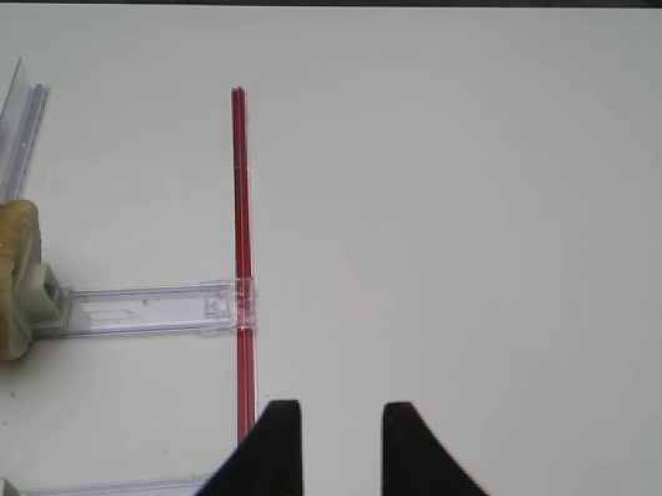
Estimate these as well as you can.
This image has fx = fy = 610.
Question: What's the left-right separation from the fingertips to the red strip at pixel <241, 225>?
A. right by 2.8 inches
B. left by 2.8 inches
Answer: B

Question: In the direction the gripper is pointing, how far off is the red strip at pixel <241, 225>?
A. 22.7 inches
B. 68.6 inches
C. 39.4 inches
D. 13.0 inches
Answer: D

